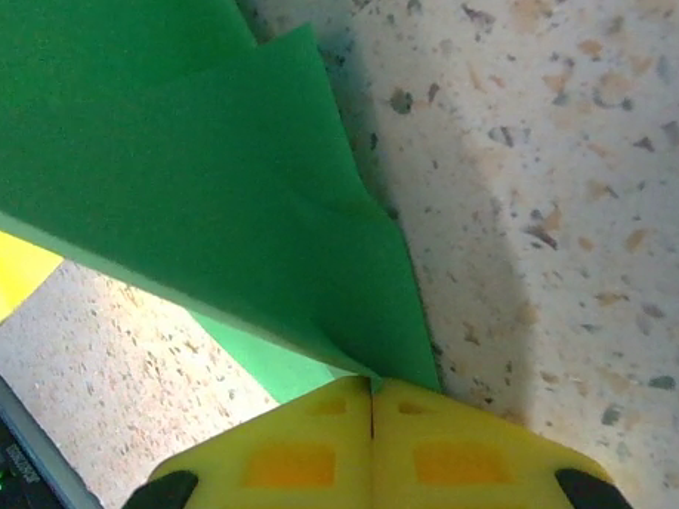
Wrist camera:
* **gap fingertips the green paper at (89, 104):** 6.2 centimetres
